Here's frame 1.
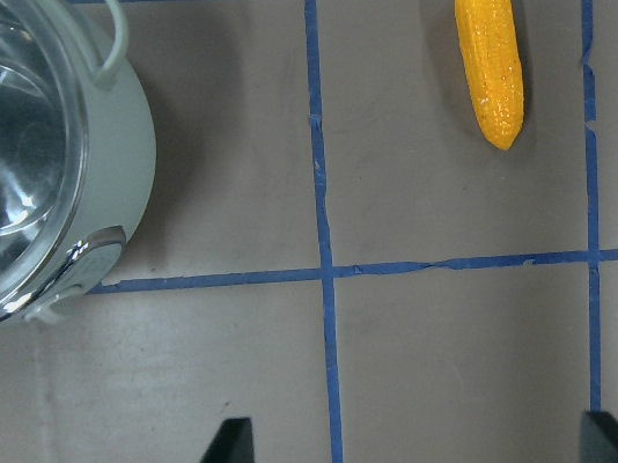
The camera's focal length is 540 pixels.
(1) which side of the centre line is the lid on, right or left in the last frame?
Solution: Left
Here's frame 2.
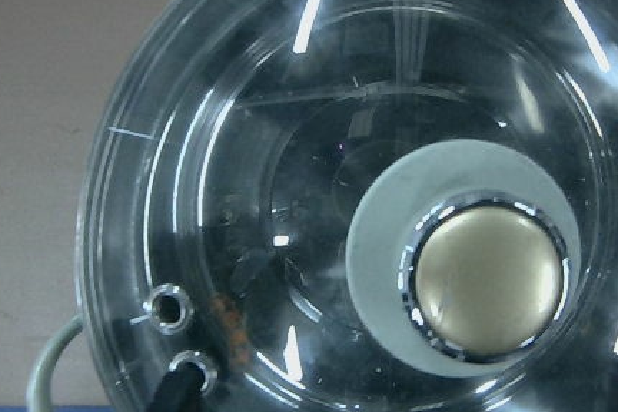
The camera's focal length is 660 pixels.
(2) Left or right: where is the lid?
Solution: Right
